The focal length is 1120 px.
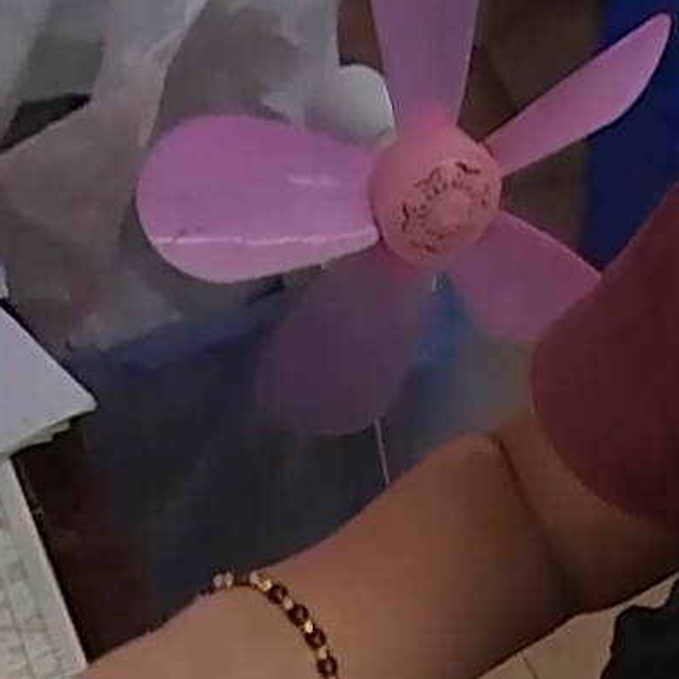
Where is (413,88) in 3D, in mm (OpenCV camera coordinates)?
(36, -120, 536)

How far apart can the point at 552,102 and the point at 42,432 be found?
0.288 metres

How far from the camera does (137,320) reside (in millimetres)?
842

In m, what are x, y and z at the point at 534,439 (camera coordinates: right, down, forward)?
(0.075, 0.038, 0.424)

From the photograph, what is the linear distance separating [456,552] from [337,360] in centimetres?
23.2

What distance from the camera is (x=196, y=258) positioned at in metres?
0.501

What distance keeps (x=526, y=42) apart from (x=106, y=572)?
117.3 cm

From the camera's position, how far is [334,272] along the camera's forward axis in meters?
0.581

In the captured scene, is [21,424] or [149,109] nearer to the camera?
[21,424]

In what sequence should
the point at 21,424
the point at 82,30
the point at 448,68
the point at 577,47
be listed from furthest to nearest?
the point at 577,47, the point at 82,30, the point at 448,68, the point at 21,424

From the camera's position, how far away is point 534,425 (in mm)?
427

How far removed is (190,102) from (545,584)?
0.410 meters

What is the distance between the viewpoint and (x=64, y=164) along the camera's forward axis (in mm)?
577

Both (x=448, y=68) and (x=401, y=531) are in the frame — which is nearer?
(x=401, y=531)

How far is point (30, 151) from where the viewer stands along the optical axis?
0.584 m

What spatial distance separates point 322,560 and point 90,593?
193mm

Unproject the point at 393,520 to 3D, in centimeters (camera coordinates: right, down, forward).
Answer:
(1.8, 6.2, 38.0)

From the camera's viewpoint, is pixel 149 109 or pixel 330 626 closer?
pixel 330 626

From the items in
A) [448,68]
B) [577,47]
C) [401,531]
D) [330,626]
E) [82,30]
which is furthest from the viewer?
[577,47]

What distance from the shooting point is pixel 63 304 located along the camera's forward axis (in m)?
0.665

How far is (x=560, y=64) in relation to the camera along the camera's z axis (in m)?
1.577

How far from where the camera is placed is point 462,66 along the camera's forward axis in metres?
0.553

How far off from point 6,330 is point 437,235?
0.213 m
